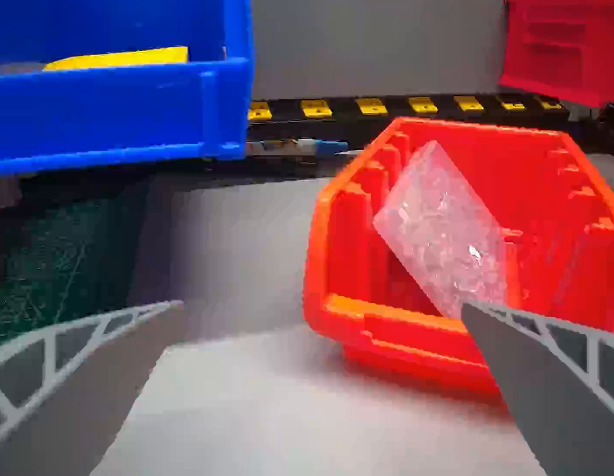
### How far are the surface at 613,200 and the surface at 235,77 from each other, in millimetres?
about 139 millimetres

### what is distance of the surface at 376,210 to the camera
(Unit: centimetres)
about 18.4 centimetres

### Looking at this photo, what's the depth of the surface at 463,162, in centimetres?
about 25.5 centimetres

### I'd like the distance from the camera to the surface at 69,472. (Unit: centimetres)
about 7.3 centimetres

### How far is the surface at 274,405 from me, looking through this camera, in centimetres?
about 15.8 centimetres

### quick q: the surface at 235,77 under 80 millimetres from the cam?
no

